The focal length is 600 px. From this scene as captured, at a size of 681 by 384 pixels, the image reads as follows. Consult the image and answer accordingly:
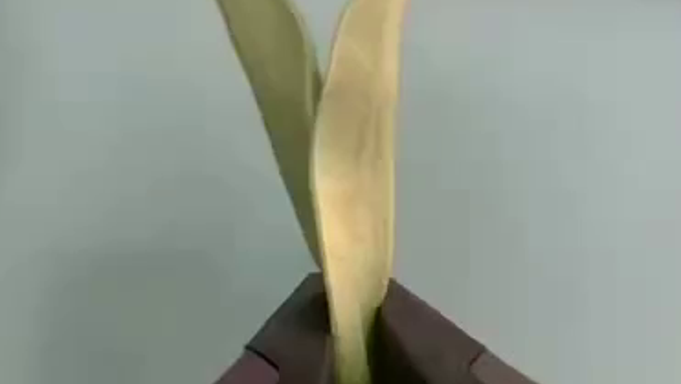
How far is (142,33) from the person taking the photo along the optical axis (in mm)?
146

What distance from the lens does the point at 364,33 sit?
9.3 cm

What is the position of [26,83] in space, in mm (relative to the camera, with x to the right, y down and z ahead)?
(-75, -26, 137)

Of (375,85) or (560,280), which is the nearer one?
(375,85)

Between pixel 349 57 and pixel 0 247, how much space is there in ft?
0.313

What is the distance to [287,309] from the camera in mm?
86

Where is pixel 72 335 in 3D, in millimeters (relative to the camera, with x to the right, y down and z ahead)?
(-63, 34, 134)

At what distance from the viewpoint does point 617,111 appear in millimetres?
181

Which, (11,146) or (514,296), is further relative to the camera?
(514,296)

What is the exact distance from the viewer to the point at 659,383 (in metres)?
0.175

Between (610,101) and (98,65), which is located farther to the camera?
(610,101)

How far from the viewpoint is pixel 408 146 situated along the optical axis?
0.162 metres

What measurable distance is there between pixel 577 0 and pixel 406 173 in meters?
0.076

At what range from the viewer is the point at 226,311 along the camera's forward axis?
0.474 feet

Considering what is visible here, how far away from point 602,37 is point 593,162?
3.8 centimetres

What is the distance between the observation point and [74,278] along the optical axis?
0.444 feet

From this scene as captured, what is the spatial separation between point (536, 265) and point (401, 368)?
10.6cm

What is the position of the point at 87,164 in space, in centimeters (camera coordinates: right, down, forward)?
(-6.1, -0.7, 13.9)

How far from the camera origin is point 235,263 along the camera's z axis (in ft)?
0.481

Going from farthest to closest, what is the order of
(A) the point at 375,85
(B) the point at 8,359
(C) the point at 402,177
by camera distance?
(C) the point at 402,177
(B) the point at 8,359
(A) the point at 375,85

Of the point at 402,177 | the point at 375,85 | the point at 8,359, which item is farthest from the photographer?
the point at 402,177

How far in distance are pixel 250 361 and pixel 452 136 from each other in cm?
11.0

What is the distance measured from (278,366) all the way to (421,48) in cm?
11.9
